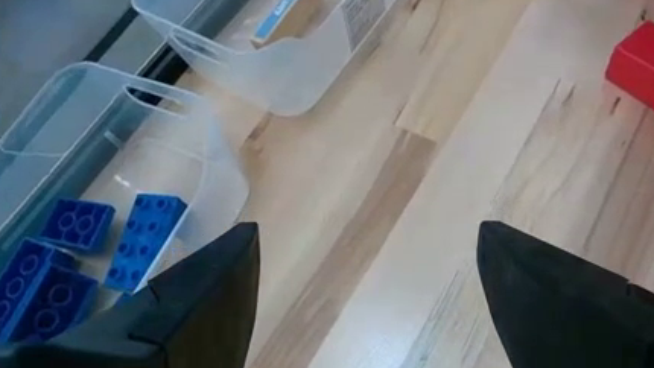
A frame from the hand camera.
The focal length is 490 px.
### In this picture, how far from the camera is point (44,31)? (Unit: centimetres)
It's about 194.1 centimetres away.

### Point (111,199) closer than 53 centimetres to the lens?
yep

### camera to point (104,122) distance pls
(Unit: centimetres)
Maybe 37.1 centimetres.

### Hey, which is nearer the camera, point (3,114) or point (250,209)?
Point (250,209) is nearer the lens.

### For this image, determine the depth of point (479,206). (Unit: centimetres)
29.7 centimetres, roughly.

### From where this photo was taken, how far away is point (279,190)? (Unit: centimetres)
About 33.7 centimetres from the camera.

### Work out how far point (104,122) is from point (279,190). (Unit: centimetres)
Best guess: 15.0 centimetres.

